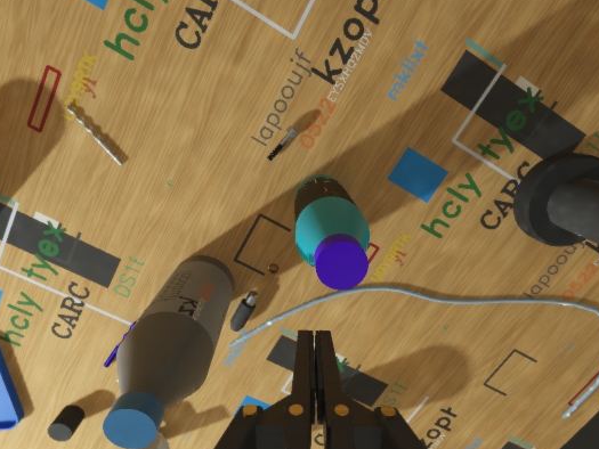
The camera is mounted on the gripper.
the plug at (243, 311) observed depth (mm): 364
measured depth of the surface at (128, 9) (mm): 294
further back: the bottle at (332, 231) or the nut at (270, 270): nut
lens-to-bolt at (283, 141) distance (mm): 320
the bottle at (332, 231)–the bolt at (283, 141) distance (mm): 137
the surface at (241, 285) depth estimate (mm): 372
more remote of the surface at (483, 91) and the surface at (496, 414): surface at (496, 414)
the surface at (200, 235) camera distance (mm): 355
